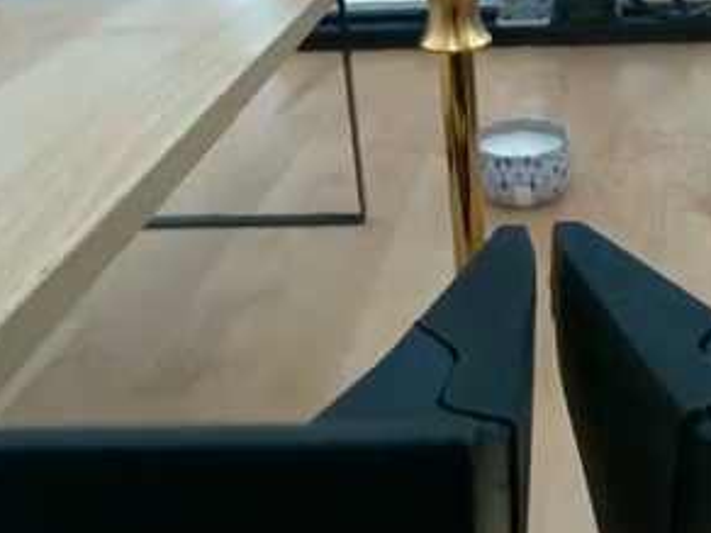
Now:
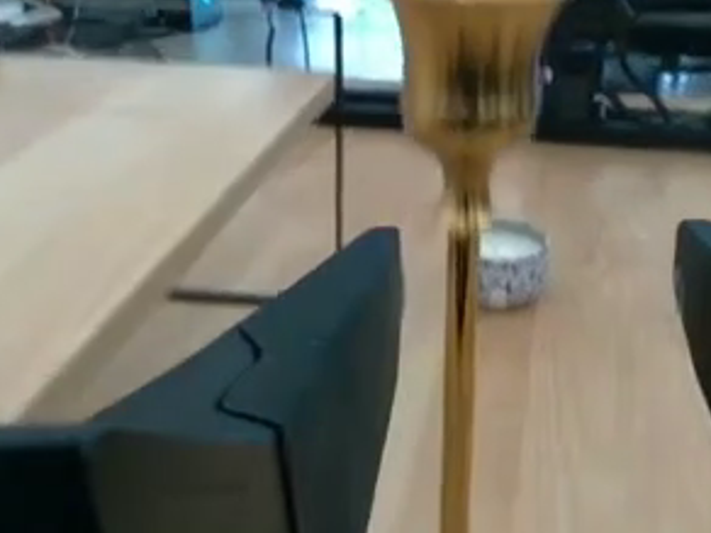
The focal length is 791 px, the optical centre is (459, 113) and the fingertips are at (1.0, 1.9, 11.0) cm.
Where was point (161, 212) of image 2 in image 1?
[160, 115]
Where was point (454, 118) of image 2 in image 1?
out of view
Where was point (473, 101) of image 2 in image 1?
out of view
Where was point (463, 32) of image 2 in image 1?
out of view
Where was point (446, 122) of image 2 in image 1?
out of view
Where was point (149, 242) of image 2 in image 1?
[149, 143]
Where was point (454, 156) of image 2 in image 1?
out of view
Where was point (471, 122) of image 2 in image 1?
out of view
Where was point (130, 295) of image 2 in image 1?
[124, 198]
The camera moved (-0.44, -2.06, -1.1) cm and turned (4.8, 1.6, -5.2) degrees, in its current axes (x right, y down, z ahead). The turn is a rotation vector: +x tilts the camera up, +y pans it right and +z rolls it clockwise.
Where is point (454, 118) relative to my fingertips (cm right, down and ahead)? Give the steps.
In image 1: out of view, so can't triangulate
Estimated depth ≈ 12.8 cm
Right of the camera = (x - centre x) × depth / focal length = (454 - 459) × 12.8 / 791 = -0.1 cm
Down from the camera = (y - centre y) × depth / focal length = (118 - 113) × 12.8 / 791 = 0.1 cm
Offset = (right, down, depth) - fingertips = (-0.1, 0.1, 12.8) - (1.0, 1.9, 11.0) = (-1.1, -1.8, 1.8) cm
Between the fingers? no
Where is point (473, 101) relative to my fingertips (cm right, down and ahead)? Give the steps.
In image 1: out of view, so can't triangulate
Estimated depth ≈ 12.6 cm
Right of the camera = (x - centre x) × depth / focal length = (473 - 459) × 12.6 / 791 = 0.2 cm
Down from the camera = (y - centre y) × depth / focal length = (101 - 113) × 12.6 / 791 = -0.2 cm
Offset = (right, down, depth) - fingertips = (0.2, -0.2, 12.6) - (1.0, 1.9, 11.0) = (-0.8, -2.1, 1.6) cm
Between the fingers? no
